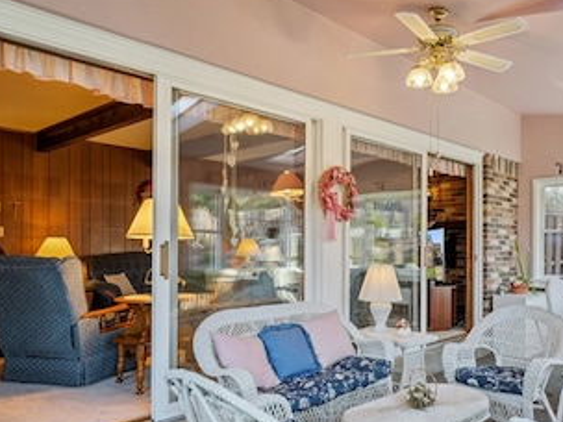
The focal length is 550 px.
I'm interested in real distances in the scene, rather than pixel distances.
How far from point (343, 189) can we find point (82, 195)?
5105mm

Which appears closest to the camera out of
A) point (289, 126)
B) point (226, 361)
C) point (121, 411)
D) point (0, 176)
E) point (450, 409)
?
point (450, 409)

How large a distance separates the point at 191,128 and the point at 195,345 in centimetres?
144

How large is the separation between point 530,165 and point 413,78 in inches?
165

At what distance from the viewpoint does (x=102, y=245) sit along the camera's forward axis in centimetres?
845

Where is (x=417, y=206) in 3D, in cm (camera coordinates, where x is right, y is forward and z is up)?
(143, 557, 5)

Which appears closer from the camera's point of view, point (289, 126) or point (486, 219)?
point (289, 126)

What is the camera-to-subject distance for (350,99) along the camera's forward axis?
4.72 metres

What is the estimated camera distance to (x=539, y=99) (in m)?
5.86

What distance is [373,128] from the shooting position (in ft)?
16.5

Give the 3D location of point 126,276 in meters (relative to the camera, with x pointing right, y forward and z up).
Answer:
(-1.89, 7.23, -0.85)

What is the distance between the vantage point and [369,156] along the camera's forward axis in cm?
514

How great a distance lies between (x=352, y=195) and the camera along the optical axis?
4.55 m

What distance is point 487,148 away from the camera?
6296mm

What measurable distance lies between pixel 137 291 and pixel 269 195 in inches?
142

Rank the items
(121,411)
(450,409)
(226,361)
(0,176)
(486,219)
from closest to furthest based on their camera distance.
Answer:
(450,409)
(226,361)
(121,411)
(486,219)
(0,176)

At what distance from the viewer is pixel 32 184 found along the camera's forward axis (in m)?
8.07

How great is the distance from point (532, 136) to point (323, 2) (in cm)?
409

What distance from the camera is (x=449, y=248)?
679 centimetres

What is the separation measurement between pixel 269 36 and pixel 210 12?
1.66 ft

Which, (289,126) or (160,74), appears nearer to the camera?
(160,74)

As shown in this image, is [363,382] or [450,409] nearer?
[450,409]

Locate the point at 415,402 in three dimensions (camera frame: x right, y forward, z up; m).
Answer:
(0.67, 2.60, -0.95)
